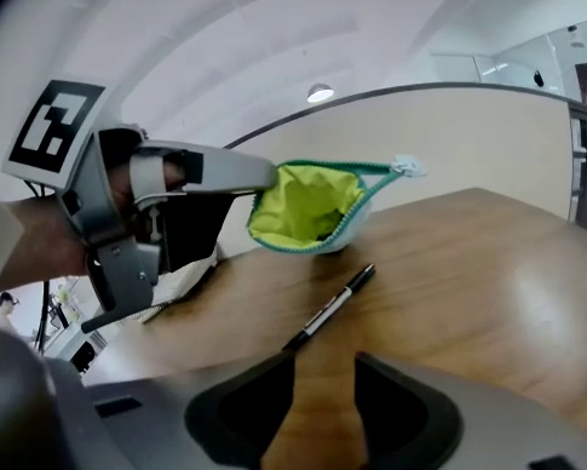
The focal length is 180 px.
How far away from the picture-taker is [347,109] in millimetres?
346

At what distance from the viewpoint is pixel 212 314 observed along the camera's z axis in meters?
0.267

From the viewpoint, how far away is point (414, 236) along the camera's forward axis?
0.234m

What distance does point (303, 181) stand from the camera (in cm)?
16.1

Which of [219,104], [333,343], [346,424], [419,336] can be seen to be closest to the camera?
[346,424]

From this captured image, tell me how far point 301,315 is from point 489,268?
20.7 centimetres

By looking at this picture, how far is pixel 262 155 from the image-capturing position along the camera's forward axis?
41.4 cm

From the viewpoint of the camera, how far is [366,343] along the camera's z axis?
0.120m

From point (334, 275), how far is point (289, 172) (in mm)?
140

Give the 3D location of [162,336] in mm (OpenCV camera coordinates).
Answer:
(-239, 168, 265)

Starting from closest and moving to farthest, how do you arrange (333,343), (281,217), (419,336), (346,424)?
(346,424)
(419,336)
(333,343)
(281,217)

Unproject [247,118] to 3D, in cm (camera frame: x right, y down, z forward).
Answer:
(-114.5, -277.8, 407.8)

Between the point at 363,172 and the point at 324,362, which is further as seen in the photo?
the point at 363,172

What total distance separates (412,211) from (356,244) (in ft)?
0.505

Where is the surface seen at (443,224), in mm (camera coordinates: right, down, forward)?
(233, -23, 230)

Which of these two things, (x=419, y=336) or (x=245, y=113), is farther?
(x=245, y=113)

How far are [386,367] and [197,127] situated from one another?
5.501m

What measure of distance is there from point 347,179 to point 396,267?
4.75 inches

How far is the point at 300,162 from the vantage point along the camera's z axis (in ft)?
0.509

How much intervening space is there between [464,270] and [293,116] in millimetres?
424

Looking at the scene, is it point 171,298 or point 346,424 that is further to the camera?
point 171,298

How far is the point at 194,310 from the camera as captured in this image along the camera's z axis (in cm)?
30.6

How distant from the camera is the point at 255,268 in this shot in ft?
1.194
